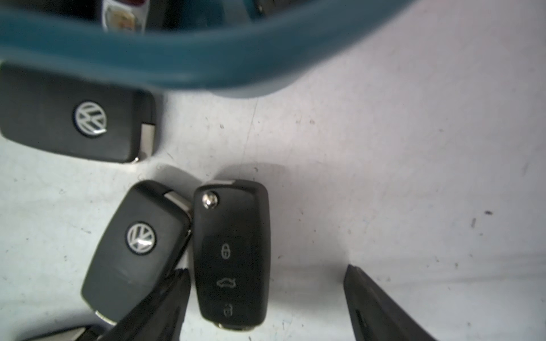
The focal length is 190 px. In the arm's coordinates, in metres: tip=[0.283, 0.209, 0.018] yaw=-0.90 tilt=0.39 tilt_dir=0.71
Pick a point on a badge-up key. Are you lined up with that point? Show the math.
Badge-up key: at (136, 251)
Spot straight below the gripper: (268, 279)
Gap right in the picture ≈ -0.057 m
Gap up in the picture ≈ 0.018 m
Picture right, in the arm's axes = (cos(yaw), sin(yaw)) = (cos(-0.90), sin(-0.90)) = (0.622, -0.783)
Picture up, in the arm's axes = (-sin(yaw), cos(yaw)) = (0.783, 0.622)
Move = gap right * picture right + gap up * picture up = -0.057 * (0.622, -0.783) + 0.018 * (0.783, 0.622) = (-0.021, 0.056) m
Goal = tip + move = (0.283, 0.209) + (-0.021, 0.056) = (0.262, 0.265) m
Distance to move = sqrt((-0.021)^2 + 0.056^2) = 0.060 m
Lined up (within 0.02 m)? 0.060 >= 0.02, so no
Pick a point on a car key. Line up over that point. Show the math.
Car key: at (232, 253)
Spot straight below the gripper: (268, 279)
Gap right in the picture ≈ -0.015 m
Gap up in the picture ≈ 0.020 m
Picture right, in the arm's axes = (cos(yaw), sin(yaw)) = (cos(-0.90), sin(-0.90)) = (0.622, -0.783)
Picture up, in the arm's axes = (-sin(yaw), cos(yaw)) = (0.783, 0.622)
Move = gap right * picture right + gap up * picture up = -0.015 * (0.622, -0.783) + 0.020 * (0.783, 0.622) = (0.006, 0.024) m
Goal = tip + move = (0.283, 0.209) + (0.006, 0.024) = (0.289, 0.233) m
Distance to move = sqrt(0.006^2 + 0.024^2) = 0.025 m
Lined up to begin with (within 0.02 m)? 0.025 >= 0.02, so no
